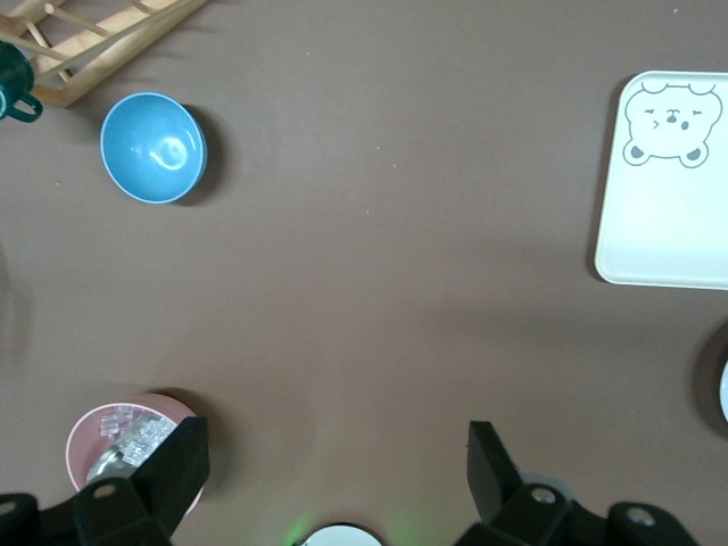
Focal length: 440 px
Question: What distance separates point (x=152, y=262) from the camera, in centimetres?
Answer: 63.8

Question: what depth is point (x=611, y=239) at
Answer in centimetres.
Answer: 58.4

Question: Report the depth value at point (x=404, y=496). Answer in centimetres.
Answer: 68.8

Question: What distance separates point (x=642, y=40) from the camera, in centimetres?
Answer: 53.5

